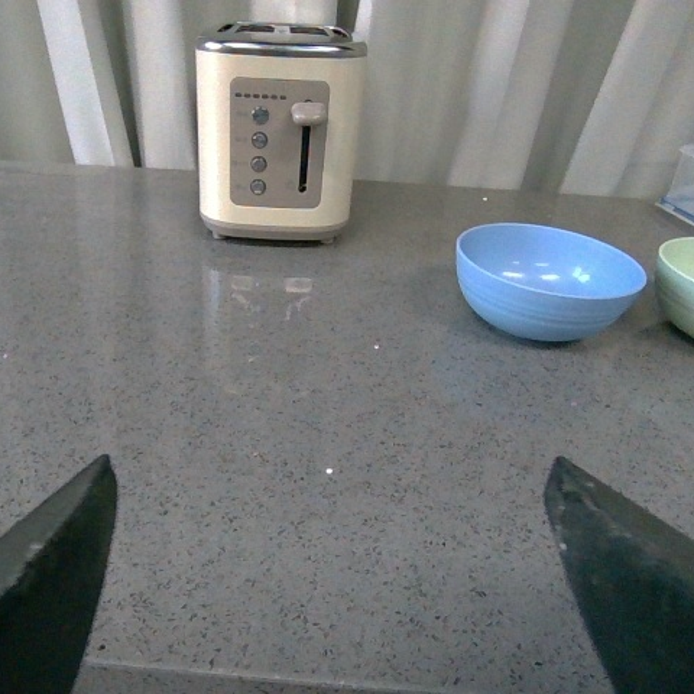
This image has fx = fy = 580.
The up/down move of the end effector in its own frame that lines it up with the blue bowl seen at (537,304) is 0.093 metres down.
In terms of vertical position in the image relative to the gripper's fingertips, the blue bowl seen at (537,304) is further up.
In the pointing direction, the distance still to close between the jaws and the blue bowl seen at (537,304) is 0.272 metres.
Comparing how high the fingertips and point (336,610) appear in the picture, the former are higher.
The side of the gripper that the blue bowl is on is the right.
